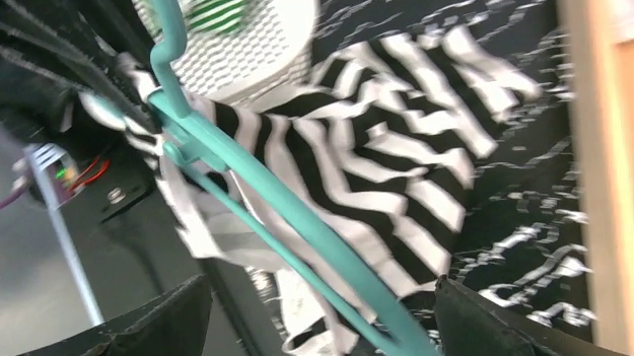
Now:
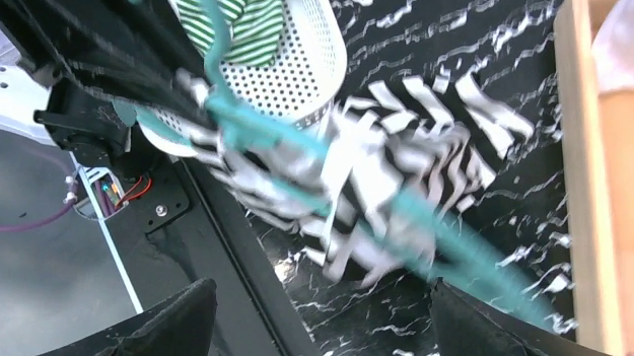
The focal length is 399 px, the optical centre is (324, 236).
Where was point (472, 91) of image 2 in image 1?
[462, 45]
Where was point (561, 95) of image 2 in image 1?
[569, 50]
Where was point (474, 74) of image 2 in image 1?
[466, 27]
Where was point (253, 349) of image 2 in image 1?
[216, 350]
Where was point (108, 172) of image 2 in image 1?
[61, 157]
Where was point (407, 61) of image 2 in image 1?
[391, 20]
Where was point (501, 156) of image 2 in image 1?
[497, 120]
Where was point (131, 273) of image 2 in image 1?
[84, 266]
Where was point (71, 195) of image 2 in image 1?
[20, 183]
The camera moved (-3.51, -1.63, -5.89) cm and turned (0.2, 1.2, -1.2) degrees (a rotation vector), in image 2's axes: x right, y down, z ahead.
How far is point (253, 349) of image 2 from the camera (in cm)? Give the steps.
Match in image 1: (216, 350)
Lens distortion: small
Without the rotation = (216, 350) rotated by (-0.2, -1.2, 1.2) degrees = (204, 350)
Shift in x = 204 - 253 = -49 px
Pixels from centre = 204 - 324 = -120 px
Depth = (focal length · move right - pixels from centre · move ahead) / shift = (399 · (-3.51) - (-120) · (-5.89)) / (-49) = (-1400.49 - 706.8) / (-49) = -2107.29 / (-49) = 43.0 cm
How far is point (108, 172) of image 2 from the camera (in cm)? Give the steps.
Match in image 1: (61, 157)
Lens distortion: small
Without the rotation = (61, 157) rotated by (-0.2, -1.2, 1.2) degrees = (51, 152)
Shift in x = 51 - 108 = -57 px
Pixels from centre = 51 - 324 = -273 px
Depth = (focal length · move right - pixels from centre · move ahead) / shift = (399 · (-3.51) - (-273) · (-5.89)) / (-57) = (-1400.49 - 1607.97) / (-57) = -3008.46 / (-57) = 52.8 cm
